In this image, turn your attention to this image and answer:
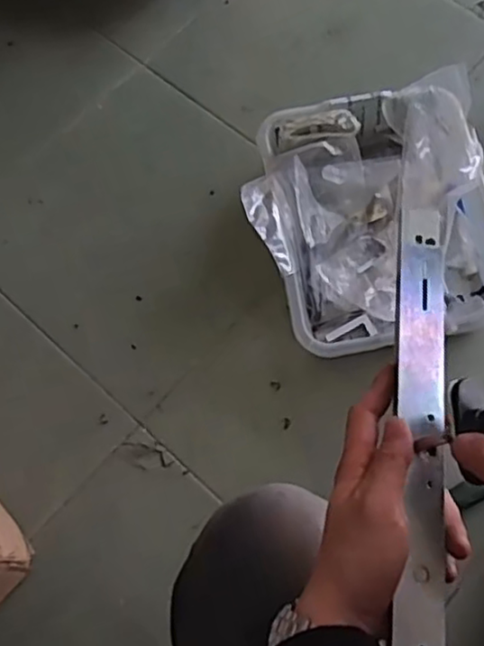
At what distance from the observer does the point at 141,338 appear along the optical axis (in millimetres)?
886

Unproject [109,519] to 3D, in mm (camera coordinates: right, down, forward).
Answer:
(-159, 235, 808)

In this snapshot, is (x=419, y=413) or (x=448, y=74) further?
(x=448, y=74)

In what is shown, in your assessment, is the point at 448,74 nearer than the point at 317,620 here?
No

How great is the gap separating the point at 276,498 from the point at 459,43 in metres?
0.824

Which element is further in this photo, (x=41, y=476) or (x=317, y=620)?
(x=41, y=476)

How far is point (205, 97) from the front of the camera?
102.8 centimetres

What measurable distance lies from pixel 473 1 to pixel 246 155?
46.8 centimetres

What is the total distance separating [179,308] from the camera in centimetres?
88.4

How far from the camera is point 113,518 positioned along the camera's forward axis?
31.79 inches

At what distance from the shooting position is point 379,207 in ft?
2.880

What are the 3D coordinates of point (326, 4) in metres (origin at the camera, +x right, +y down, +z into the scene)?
(0.140, -0.525, 1.066)

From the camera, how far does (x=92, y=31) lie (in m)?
1.077

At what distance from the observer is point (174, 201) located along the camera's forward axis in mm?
957

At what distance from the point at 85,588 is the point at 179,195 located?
1.751 ft

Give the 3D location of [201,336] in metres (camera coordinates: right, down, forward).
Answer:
(-0.053, 0.017, 0.868)

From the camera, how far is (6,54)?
3.544 ft

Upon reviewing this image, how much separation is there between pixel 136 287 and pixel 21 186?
0.834ft

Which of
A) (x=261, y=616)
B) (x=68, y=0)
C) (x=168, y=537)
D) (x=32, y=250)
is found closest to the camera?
(x=261, y=616)

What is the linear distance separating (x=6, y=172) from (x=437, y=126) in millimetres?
628

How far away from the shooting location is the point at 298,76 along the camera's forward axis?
3.381 feet

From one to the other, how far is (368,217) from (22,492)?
1.856 feet

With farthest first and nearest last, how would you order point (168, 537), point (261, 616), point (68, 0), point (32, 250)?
point (68, 0) → point (32, 250) → point (168, 537) → point (261, 616)
